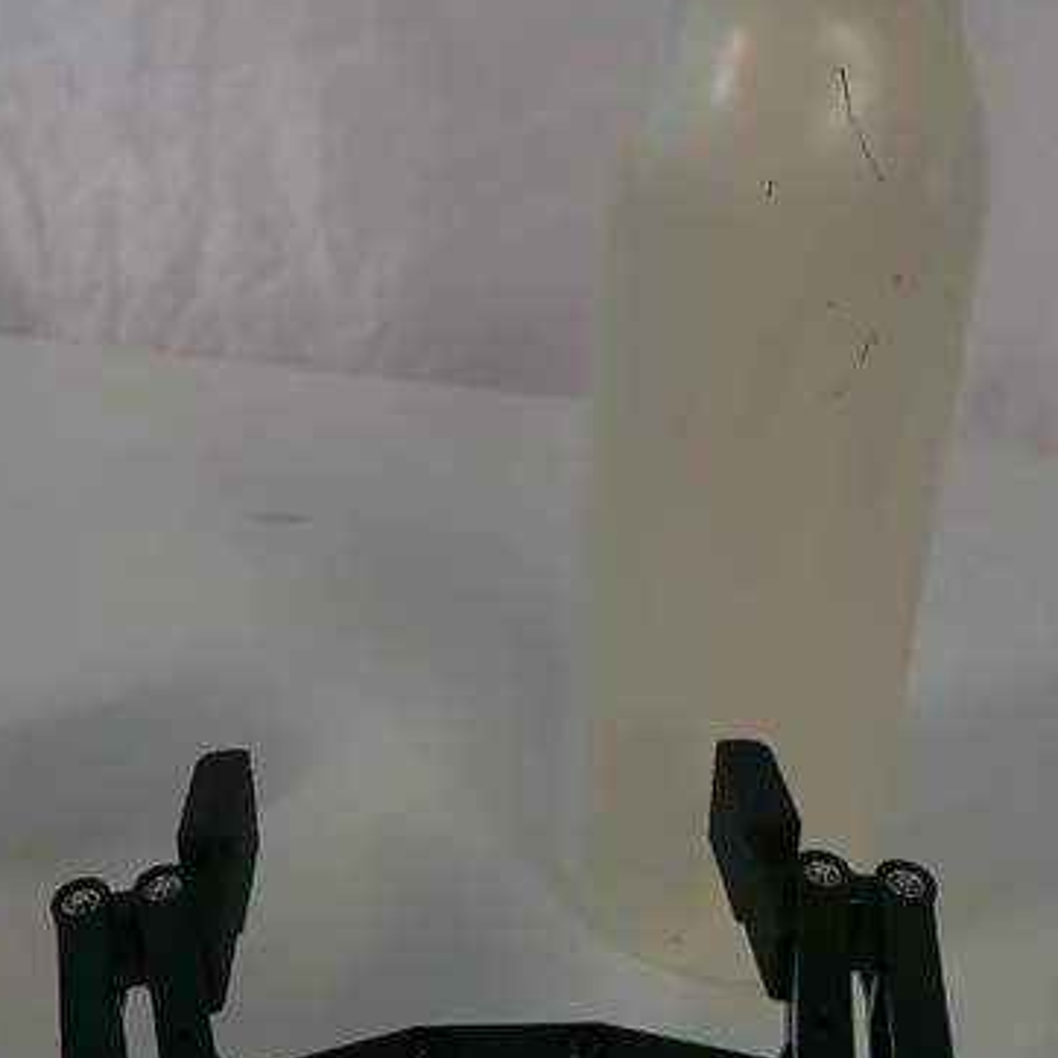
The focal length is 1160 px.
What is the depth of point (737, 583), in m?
0.197
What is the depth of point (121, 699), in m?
0.327
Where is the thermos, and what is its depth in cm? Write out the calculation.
Position in the image: (778, 396)
Edges: (600, 325), (958, 382)
Span in pixels = √((958 - 600)² + (382 - 325)²) = 363 px
True span ≈ 5.9 cm
Depth = focal length · true span / span in pixels = 1160 · 5.9 / 363 = 18.9 cm
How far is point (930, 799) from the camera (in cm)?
28.5
